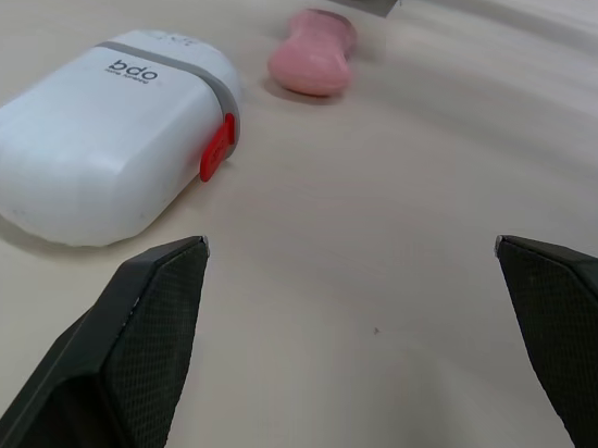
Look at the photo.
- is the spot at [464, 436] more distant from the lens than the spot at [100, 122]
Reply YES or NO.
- NO.
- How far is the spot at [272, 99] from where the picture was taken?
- 23.2 centimetres.
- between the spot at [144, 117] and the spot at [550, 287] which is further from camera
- The spot at [144, 117].
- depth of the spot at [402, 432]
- 10.7 centimetres.
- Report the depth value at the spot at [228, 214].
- 16.2 centimetres.
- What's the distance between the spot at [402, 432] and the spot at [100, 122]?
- 13.1 centimetres.
